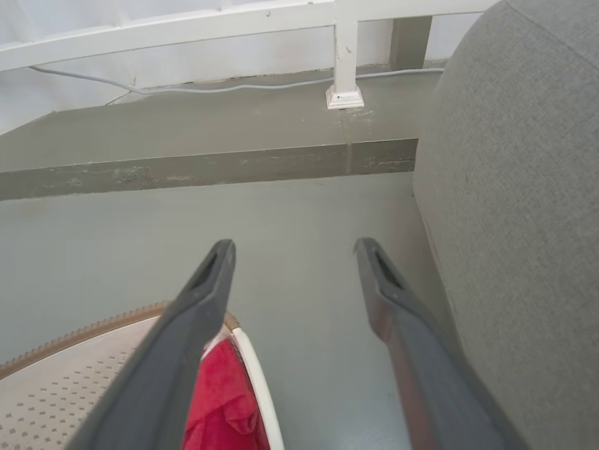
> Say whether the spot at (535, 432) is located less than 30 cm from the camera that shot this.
Yes.
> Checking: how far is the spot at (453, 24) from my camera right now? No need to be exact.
69 cm.
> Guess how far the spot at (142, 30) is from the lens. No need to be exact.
51 cm.
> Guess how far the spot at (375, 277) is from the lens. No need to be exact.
9 cm.
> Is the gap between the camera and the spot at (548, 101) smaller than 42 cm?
Yes.
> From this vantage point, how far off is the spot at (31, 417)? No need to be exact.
29 cm.
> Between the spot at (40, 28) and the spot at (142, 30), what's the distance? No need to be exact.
40 cm.
